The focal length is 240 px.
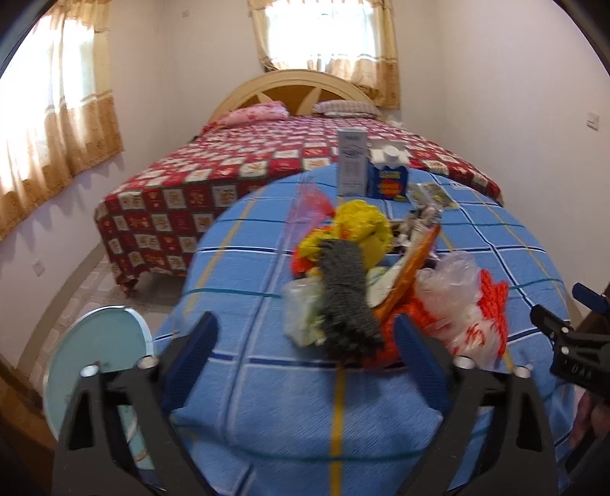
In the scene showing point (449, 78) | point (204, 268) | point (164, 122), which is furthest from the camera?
point (164, 122)

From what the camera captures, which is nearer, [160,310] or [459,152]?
[160,310]

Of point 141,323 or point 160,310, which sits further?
point 160,310

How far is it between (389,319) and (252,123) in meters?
2.12

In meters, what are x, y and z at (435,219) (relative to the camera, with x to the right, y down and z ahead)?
(0.161, -0.040, 0.257)

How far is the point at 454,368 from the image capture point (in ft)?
0.21

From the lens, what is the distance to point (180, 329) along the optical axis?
0.668 ft

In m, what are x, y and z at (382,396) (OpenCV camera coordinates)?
(0.055, 0.104, 0.138)

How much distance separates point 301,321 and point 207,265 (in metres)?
0.17

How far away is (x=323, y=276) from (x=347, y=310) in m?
0.05

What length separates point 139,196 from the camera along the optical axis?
699 mm

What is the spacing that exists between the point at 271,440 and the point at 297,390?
0.04m

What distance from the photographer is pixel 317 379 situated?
0.16 metres

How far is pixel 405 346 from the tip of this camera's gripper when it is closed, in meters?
0.06

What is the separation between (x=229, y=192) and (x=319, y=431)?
27.15 inches

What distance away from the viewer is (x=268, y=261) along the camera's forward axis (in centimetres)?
28.2

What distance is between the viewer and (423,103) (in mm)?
2039

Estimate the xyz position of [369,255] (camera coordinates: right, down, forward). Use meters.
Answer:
(0.066, 0.004, 0.239)

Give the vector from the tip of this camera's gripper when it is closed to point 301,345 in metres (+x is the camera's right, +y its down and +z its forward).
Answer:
(-0.002, 0.034, 0.031)

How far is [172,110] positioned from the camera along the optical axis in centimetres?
212.8

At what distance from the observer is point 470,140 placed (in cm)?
156.1

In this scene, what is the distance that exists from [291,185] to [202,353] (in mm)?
424

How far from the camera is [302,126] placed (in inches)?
55.82

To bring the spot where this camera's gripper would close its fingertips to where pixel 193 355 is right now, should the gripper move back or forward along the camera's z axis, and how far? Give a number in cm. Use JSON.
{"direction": "back", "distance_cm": 5.3}

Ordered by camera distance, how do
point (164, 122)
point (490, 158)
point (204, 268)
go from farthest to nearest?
point (164, 122) → point (490, 158) → point (204, 268)

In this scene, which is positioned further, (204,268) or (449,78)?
(449,78)

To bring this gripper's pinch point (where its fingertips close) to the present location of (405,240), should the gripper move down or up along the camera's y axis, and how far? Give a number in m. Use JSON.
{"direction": "up", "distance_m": 0.048}
